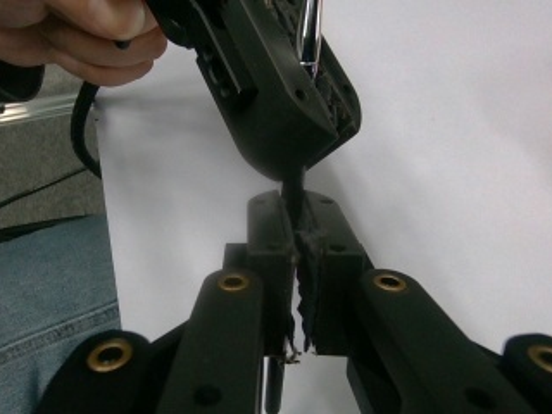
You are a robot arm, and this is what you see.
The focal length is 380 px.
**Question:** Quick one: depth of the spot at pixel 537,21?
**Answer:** 32.0 cm.

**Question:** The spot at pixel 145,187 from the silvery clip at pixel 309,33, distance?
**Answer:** 14.0 cm.

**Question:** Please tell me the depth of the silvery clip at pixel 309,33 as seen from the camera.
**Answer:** 11.7 cm.

